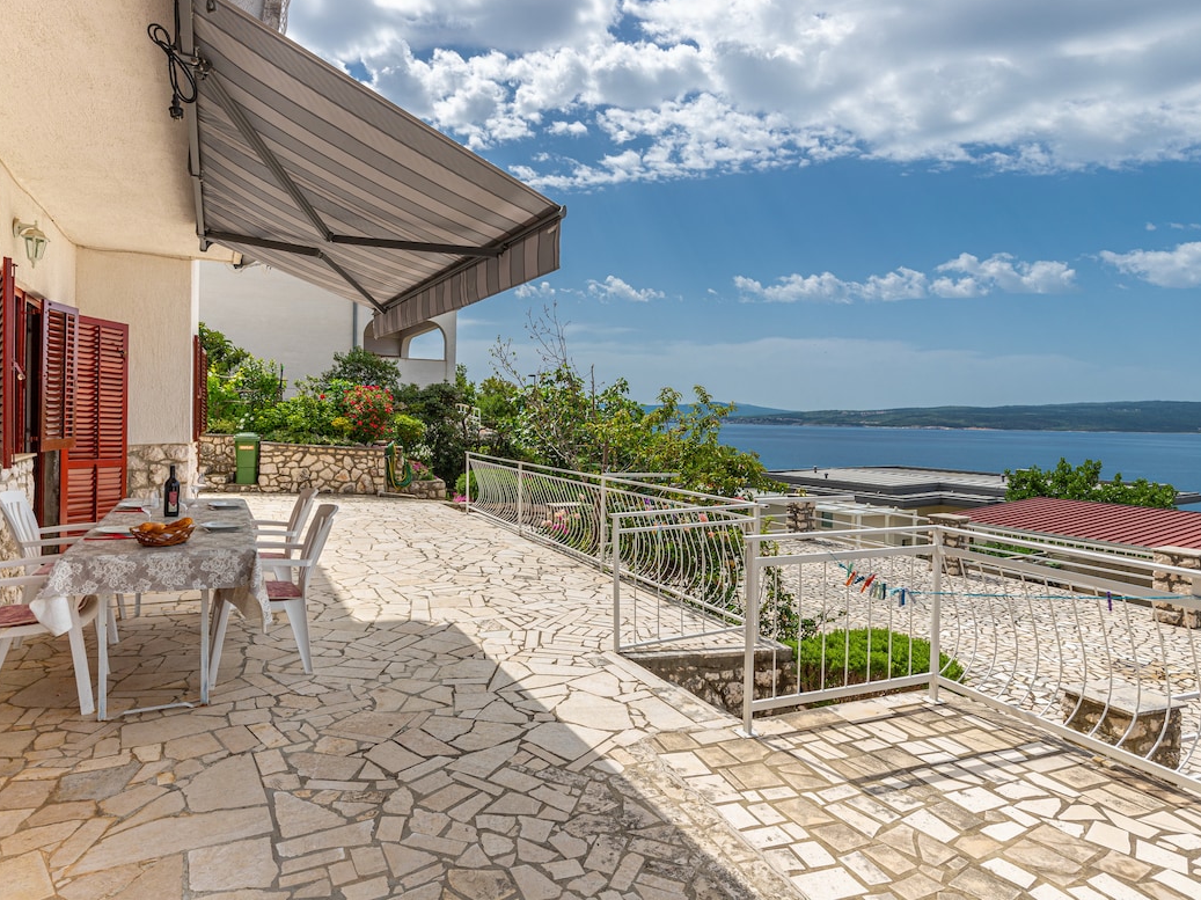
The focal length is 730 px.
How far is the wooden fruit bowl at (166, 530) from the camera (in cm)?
419.1
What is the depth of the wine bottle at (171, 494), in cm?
528.5
